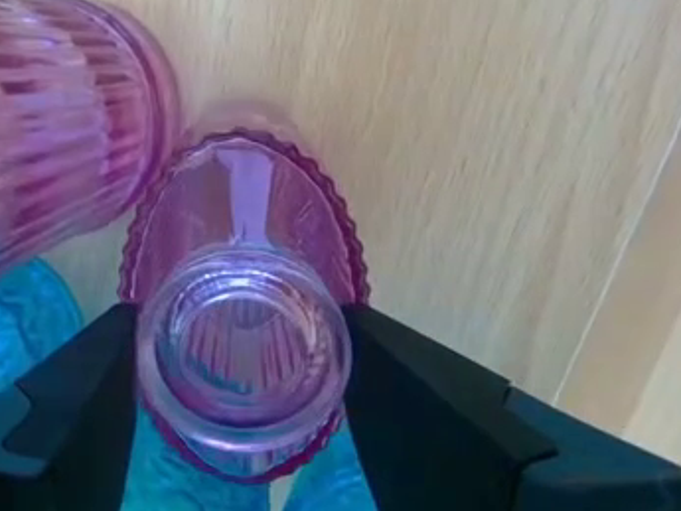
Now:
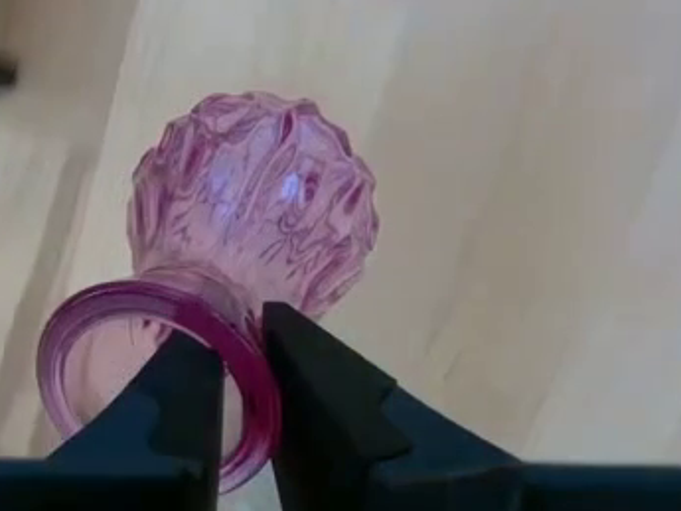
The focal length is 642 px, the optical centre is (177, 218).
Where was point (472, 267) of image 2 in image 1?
out of view
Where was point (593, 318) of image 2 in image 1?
out of view
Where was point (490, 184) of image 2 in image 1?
out of view
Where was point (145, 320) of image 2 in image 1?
moved
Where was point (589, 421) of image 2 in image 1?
out of view
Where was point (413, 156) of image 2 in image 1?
out of view
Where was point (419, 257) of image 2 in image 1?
out of view
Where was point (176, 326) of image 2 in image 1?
on the gripper
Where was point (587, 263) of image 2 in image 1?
out of view
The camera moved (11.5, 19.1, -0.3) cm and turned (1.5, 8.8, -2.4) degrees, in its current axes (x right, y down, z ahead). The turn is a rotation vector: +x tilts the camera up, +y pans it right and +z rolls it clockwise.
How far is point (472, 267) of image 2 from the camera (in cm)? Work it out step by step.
In image 1: out of view, so can't triangulate
Depth ≈ 23.4 cm
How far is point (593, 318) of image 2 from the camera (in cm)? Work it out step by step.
In image 1: out of view, so can't triangulate
Depth ≈ 23.1 cm
